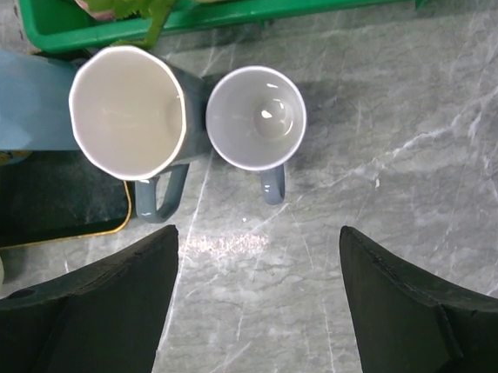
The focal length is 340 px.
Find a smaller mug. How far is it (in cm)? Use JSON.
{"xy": [256, 117], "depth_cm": 30.7}
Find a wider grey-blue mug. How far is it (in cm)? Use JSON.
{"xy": [129, 111], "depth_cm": 26.6}
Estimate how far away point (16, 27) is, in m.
0.338
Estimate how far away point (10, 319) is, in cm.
5.5
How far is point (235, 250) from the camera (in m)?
0.343
